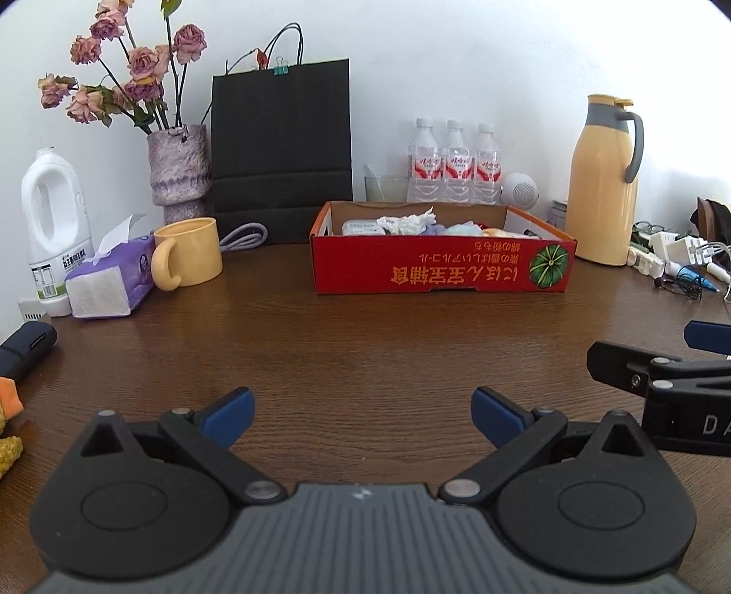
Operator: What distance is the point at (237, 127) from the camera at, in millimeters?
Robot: 514
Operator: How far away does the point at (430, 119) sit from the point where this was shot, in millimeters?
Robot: 576
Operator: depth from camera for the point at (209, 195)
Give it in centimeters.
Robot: 60.4
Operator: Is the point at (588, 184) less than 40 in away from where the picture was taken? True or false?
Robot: True
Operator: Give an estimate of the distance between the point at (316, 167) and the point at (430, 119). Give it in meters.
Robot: 0.242
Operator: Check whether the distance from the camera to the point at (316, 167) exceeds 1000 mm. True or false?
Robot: False
